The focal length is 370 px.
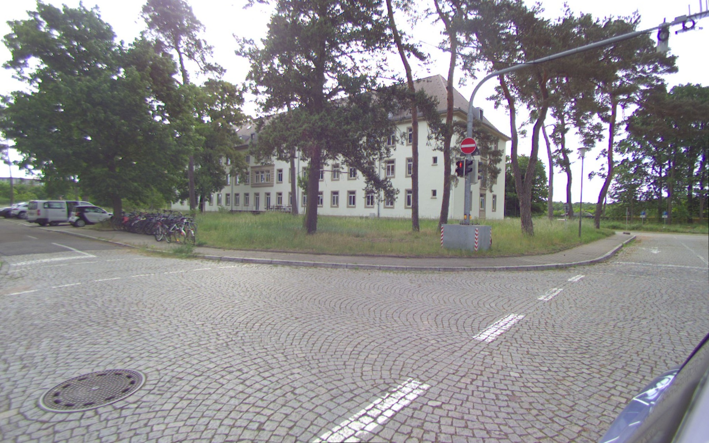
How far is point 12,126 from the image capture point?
61.3 feet

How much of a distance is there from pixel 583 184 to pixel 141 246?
23406mm

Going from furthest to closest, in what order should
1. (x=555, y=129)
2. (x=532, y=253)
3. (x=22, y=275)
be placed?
(x=555, y=129) → (x=532, y=253) → (x=22, y=275)

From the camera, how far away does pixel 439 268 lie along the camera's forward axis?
34.6 ft

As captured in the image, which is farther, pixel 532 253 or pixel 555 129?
pixel 555 129

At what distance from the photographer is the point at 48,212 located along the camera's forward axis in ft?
89.3

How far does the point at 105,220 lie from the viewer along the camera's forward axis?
2311 cm

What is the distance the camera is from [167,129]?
22.1m

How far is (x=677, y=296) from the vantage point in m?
6.92

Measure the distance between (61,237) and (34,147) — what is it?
15.3ft

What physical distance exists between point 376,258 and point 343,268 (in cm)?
169

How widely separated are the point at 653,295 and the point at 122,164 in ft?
82.4

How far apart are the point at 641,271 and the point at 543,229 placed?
27.5 feet

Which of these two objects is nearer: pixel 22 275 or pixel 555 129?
pixel 22 275

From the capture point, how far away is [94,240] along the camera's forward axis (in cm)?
1689

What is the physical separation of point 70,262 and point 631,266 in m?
16.6

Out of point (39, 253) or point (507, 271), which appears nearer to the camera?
point (507, 271)

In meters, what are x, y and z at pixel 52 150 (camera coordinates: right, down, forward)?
(-15.20, -3.29, 18.75)

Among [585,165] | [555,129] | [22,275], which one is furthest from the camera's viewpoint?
[555,129]

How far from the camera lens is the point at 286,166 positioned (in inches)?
2204

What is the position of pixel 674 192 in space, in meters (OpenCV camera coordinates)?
(64.16, -4.74, 72.55)

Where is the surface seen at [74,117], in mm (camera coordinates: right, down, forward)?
(-15272, -5297, 20292)

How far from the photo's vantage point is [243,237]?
47.3 feet
